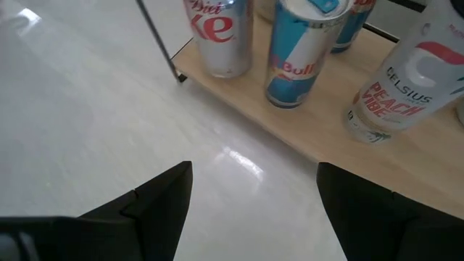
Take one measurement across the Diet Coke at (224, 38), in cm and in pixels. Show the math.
Actual size ≈ 6.0 cm
Endpoints: (194, 38), (251, 38)
Size in pixels = 251 - 194 = 57 px
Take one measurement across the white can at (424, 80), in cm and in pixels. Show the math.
Actual size ≈ 5.3 cm
Endpoints: (390, 53), (450, 101)
Size in pixels = √((450 - 390)² + (101 - 53)²) = 77 px
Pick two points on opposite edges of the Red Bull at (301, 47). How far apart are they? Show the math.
Actual size ≈ 4.7 cm
Endpoints: (272, 33), (324, 58)
Size in pixels = √((324 - 272)² + (58 - 33)²) = 58 px
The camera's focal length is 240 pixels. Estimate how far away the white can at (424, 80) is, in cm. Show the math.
Distance from the camera = focal length × actual size / size in pixels = 240 × 5.3 / 77 = 16.5 cm
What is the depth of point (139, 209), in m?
0.06
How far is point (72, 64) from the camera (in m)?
0.38
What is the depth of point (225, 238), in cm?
26.5
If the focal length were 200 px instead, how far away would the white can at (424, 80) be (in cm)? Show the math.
Distance from the camera = focal length × actual size / size in pixels = 200 × 5.3 / 77 = 13.8 cm
